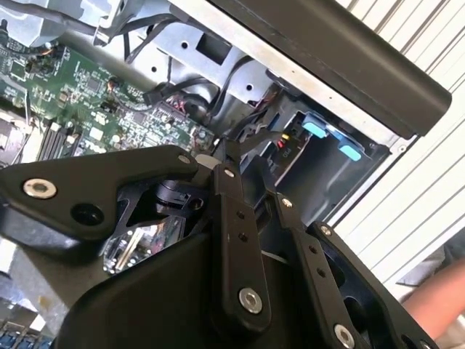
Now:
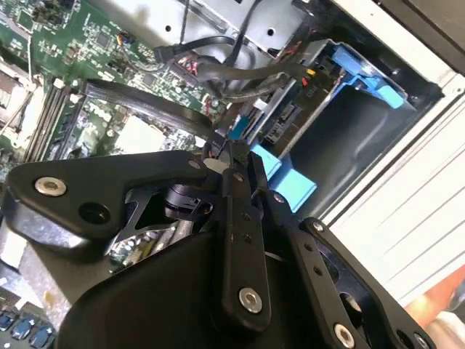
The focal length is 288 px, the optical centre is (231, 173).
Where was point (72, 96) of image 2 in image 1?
[68, 138]
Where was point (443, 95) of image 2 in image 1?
[391, 153]
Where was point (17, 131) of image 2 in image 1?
hidden
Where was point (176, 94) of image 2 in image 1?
[166, 128]
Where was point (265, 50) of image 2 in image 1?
[245, 102]
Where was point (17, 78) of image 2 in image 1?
[13, 123]
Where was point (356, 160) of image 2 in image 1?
[328, 194]
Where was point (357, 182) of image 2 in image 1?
[328, 218]
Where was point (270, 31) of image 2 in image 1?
[249, 86]
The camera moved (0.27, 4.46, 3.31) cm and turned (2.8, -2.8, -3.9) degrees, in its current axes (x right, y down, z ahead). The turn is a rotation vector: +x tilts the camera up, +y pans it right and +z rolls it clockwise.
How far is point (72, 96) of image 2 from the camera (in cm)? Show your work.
Match in image 1: (68, 138)
Lens distortion: small
With the camera's turn undone = (68, 138) rotated by (-2.8, 2.8, 3.9) degrees = (89, 143)
Shift in y = 143 − 96 = 47 px
Pixels from centre = 143 − 173 = -30 px
Depth = (focal length × move down − pixels from centre × move ahead) ÷ shift = (288 × 4.46 − (-30) × 3.31) ÷ 47 = (1284.48 − (-99.3)) ÷ 47 = 1383.78 ÷ 47 = 29.4 cm
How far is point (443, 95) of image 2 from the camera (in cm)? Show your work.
Match in image 1: (391, 153)
Lens distortion: small
With the camera's turn undone = (391, 153) rotated by (-2.8, 2.8, 3.9) degrees = (410, 178)
Shift in y = 178 − 95 = 83 px
Pixels from centre = 178 − 173 = 5 px
Depth = (focal length × move down − pixels from centre × move ahead) ÷ shift = (288 × 4.46 − 5 × 3.31) ÷ 83 = (1284.48 − 16.55) ÷ 83 = 1267.93 ÷ 83 = 15.3 cm
